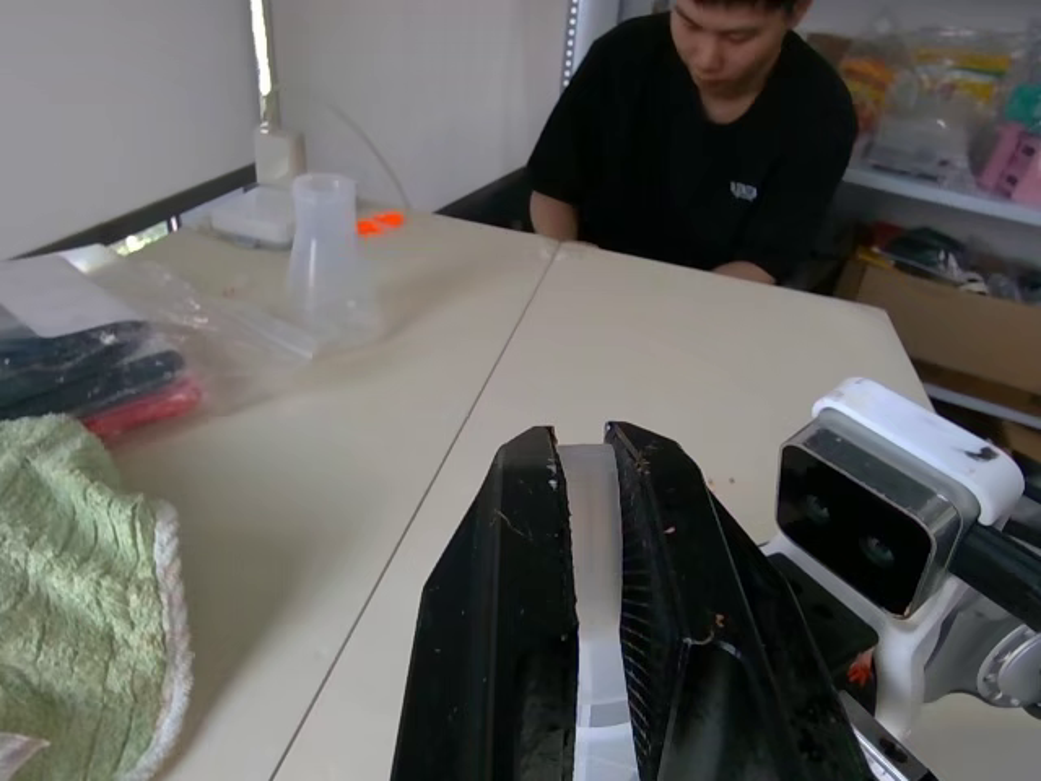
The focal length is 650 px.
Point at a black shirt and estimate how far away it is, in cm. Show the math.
Location: (700, 140)
Opposite edges: (554, 111), (843, 170)
Size in pixels = sqrt((843 - 554)^2 + (170 - 111)^2) = 295 px
True size: about 44.5 cm
Distance from the camera = focal length * true size / size in pixels = 650 * 44.5 / 295 = 98.1 cm
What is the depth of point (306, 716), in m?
0.289
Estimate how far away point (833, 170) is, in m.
0.939
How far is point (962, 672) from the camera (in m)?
0.215
